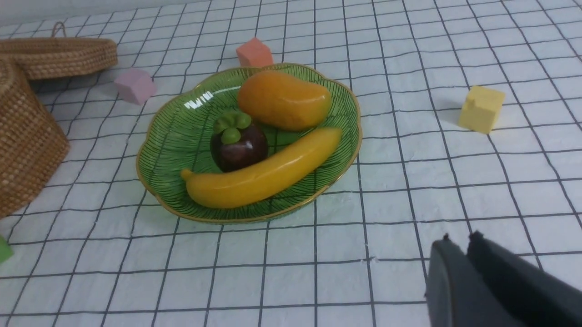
**Question:** Going by the picture, should the plate seen at (174,149) be shifted left or right to make it less off-centre?
**Answer:** Right.

**Question:** If you cut the picture in two and binned the half with the part of the basket seen at (33,139), which half, right or left, did you bin?
**Answer:** Left.

